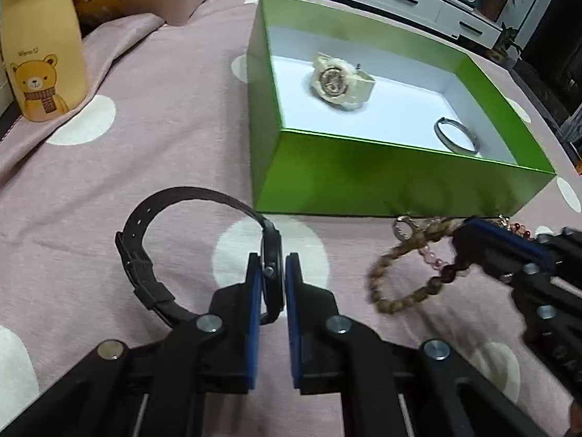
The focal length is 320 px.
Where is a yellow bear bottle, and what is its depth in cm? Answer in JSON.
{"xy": [43, 48], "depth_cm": 17.3}
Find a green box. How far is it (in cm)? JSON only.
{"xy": [376, 173], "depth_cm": 18.4}
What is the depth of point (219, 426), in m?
0.123
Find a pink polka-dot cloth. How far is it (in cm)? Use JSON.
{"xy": [64, 267], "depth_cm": 15.2}
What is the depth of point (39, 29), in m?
0.163
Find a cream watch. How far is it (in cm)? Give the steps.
Position in the image: (342, 79)
Opposite edges: (312, 72), (370, 96)
Apparent size = √((370 − 312)² + (96 − 72)²) = 63 px
Real size ≈ 6.0 cm
Distance = focal length × real size ÷ apparent size = 320 × 6.0 ÷ 63 = 30.5 cm
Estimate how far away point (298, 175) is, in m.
0.179
